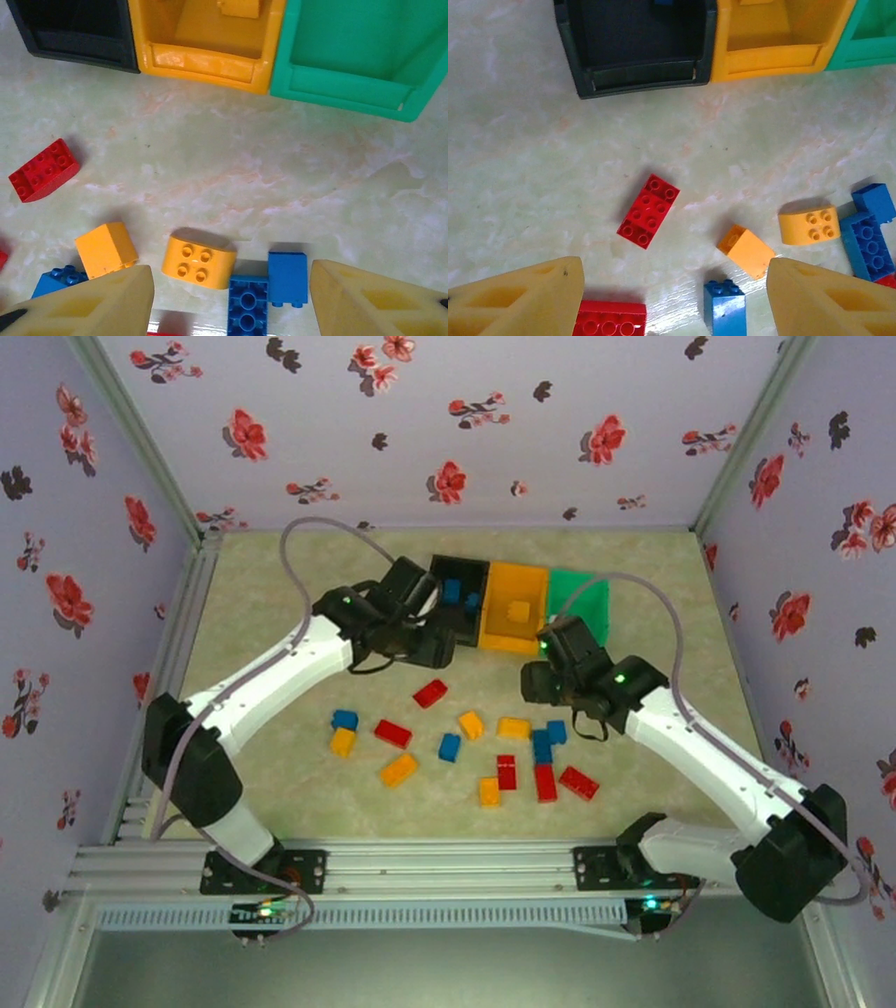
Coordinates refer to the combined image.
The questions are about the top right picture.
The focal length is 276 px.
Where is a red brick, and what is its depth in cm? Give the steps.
Location: (649, 211)
Edge pixels: (631, 241), (666, 181)
Size in pixels = √((666 − 631)² + (241 − 181)²) = 69 px
Actual size ≈ 6.3 cm
Distance = focal length × actual size ÷ size in pixels = 276 × 6.3 ÷ 69 = 25.2 cm
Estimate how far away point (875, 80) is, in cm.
31.7
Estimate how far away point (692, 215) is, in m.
0.279
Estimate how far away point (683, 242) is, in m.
0.276
